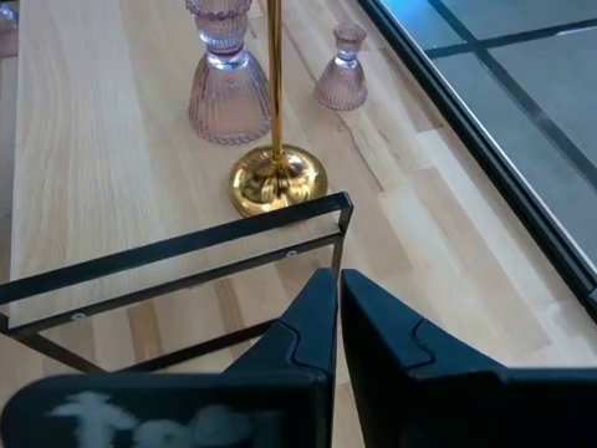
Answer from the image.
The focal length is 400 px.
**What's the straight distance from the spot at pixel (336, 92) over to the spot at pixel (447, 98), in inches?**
5.7 inches.

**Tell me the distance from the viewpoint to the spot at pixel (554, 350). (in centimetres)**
36.7 centimetres.

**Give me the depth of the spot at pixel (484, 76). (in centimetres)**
193.4 centimetres.

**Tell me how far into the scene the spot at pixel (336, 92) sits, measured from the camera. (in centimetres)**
51.8 centimetres.

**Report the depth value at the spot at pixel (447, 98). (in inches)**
20.6 inches.

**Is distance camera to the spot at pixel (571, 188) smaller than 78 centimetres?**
No.

